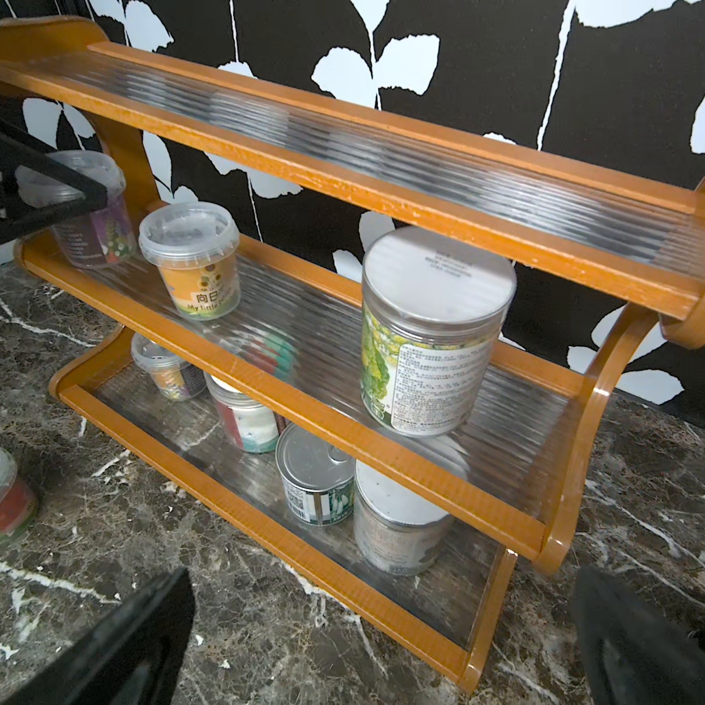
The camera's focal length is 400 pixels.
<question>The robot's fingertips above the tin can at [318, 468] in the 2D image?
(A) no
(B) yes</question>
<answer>(A)</answer>
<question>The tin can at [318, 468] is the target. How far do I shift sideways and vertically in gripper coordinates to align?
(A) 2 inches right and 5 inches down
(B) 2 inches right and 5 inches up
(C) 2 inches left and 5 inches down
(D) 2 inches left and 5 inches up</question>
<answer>(C)</answer>
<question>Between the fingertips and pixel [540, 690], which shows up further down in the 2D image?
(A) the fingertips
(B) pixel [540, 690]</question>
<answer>(B)</answer>
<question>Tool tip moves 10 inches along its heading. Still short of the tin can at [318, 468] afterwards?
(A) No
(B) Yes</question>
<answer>(A)</answer>
